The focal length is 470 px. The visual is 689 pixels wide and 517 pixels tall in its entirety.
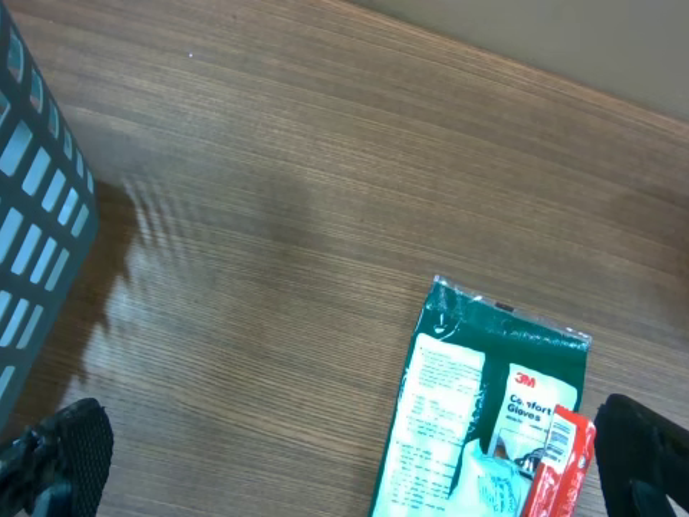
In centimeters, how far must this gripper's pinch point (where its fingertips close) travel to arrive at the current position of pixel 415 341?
25.4

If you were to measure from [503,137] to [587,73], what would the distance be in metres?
0.113

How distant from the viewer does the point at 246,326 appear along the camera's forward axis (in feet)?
1.113

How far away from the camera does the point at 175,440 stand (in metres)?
0.311

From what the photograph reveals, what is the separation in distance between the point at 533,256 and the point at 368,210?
14.3cm

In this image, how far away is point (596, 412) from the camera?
3.34 inches

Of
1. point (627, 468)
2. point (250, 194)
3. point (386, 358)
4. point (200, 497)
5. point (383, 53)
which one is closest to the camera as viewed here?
point (627, 468)

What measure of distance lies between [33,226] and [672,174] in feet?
1.673

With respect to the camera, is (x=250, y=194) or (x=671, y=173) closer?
(x=250, y=194)

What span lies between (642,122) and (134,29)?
0.476 m

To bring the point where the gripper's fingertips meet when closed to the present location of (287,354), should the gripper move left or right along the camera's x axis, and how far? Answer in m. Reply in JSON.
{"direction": "left", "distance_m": 0.042}

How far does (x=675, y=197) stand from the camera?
0.421 metres

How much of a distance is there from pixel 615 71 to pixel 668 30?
5.4cm

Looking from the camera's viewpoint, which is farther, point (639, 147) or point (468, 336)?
point (639, 147)

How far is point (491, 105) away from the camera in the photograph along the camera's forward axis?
42.5cm

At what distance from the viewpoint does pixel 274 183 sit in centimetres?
37.6

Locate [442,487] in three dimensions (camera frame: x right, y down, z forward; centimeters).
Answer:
(6.6, 15.3, 30.8)

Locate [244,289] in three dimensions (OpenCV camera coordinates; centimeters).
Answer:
(-7.4, 2.3, 34.8)

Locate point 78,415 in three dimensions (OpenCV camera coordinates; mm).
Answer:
(-48, 28, 84)

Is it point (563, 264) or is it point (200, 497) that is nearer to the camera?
point (200, 497)

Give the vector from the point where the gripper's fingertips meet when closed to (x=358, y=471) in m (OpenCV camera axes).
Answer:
(0.008, 0.113, 0.224)

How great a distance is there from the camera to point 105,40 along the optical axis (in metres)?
0.395

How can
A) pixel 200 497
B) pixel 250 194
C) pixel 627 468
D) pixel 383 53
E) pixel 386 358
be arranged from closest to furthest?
1. pixel 627 468
2. pixel 200 497
3. pixel 386 358
4. pixel 250 194
5. pixel 383 53

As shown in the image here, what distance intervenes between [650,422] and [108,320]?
0.334m

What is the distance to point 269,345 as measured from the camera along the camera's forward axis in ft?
1.107

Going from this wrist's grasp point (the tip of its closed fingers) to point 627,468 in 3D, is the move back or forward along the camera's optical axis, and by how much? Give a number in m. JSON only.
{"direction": "back", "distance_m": 0.021}

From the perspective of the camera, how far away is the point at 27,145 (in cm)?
22.2
